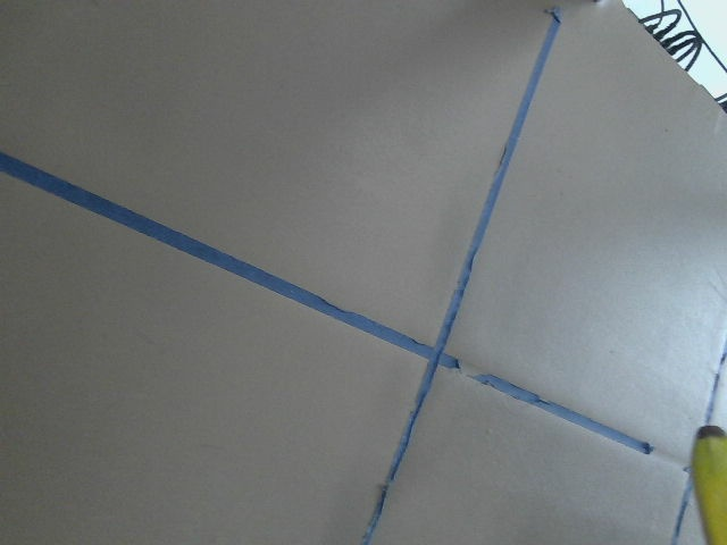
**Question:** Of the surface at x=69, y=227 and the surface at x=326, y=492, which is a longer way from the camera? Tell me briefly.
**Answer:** My answer is the surface at x=326, y=492.

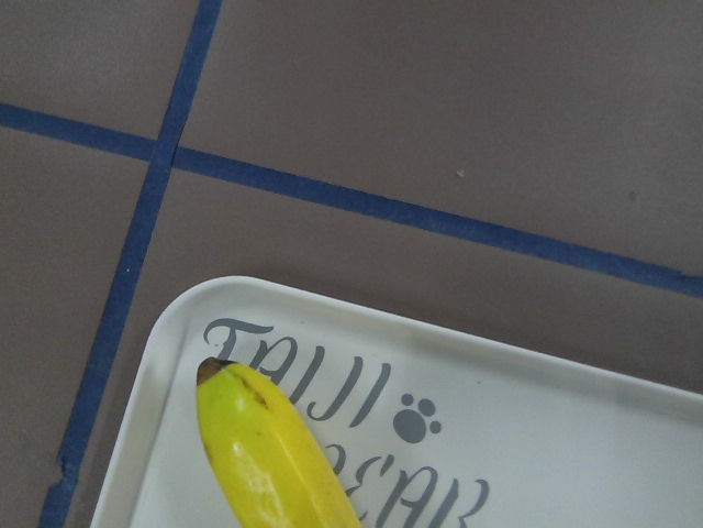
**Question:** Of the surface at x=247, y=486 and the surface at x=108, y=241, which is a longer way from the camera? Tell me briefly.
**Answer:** My answer is the surface at x=108, y=241.

